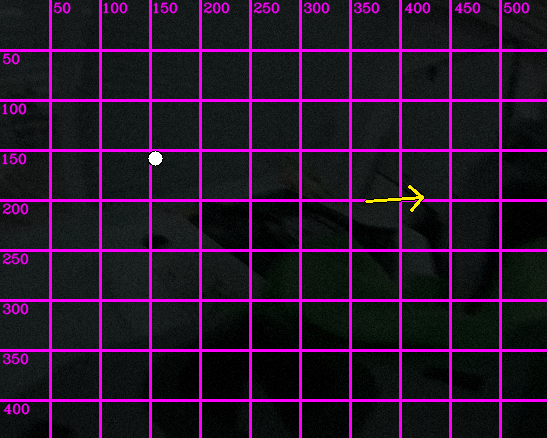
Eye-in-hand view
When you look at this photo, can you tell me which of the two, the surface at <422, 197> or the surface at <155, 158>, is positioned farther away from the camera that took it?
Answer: the surface at <422, 197>
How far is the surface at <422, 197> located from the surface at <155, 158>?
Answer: 1.399 meters
